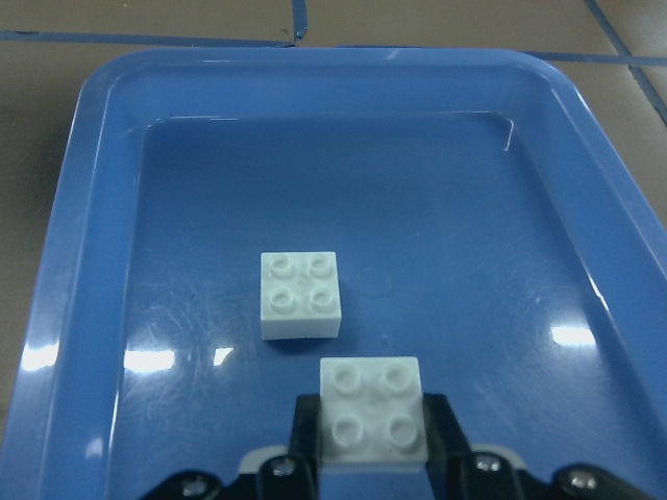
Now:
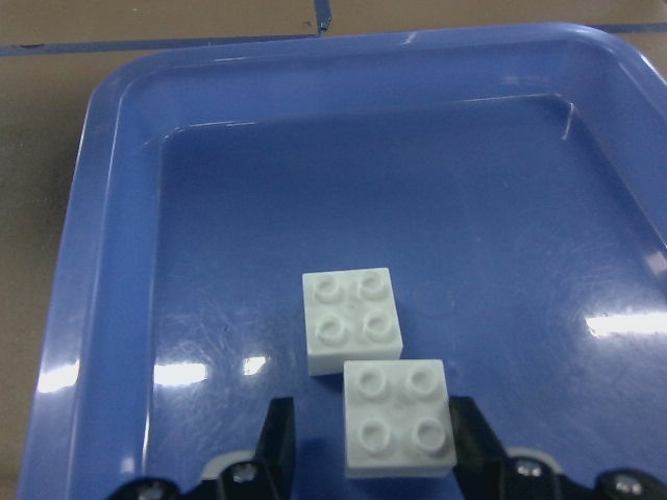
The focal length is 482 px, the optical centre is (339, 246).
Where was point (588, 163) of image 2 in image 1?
[520, 174]
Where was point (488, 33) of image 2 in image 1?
[442, 55]
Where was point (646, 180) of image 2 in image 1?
[566, 192]
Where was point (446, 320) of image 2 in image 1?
[383, 300]
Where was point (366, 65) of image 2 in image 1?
[333, 75]
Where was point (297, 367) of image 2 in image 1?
[252, 331]
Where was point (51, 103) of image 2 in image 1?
[43, 88]
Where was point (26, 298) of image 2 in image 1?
[15, 261]
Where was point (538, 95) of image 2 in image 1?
[484, 112]
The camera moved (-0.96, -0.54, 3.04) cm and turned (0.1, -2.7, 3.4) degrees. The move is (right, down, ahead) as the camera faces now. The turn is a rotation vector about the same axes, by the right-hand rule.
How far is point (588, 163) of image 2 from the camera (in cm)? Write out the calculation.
In image 1: (520, 174)
Lens distortion: small
With the camera's turn undone = (520, 174) rotated by (-0.1, 2.7, -3.4) degrees = (542, 162)
Parallax in x = 542 - 588 = -46 px
Pixels from centre = 542 - 339 = 203 px
Depth = (focal length · move right - pixels from centre · move ahead) / parallax = (482 · (-0.96) - 203 · 3.04) / (-46) = (-462.72 - 617.12) / (-46) = -1079.84 / (-46) = 23.5 cm
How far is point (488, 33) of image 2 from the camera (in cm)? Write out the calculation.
In image 1: (442, 55)
Lens distortion: small
With the camera's turn undone = (442, 55) rotated by (-0.1, 2.7, -3.4) degrees = (454, 47)
Parallax in x = 454 - 488 = -34 px
Pixels from centre = 454 - 339 = 115 px
Depth = (focal length · move right - pixels from centre · move ahead) / parallax = (482 · (-0.96) - 115 · 3.04) / (-34) = (-462.72 - 349.6) / (-34) = -812.32 / (-34) = 23.9 cm
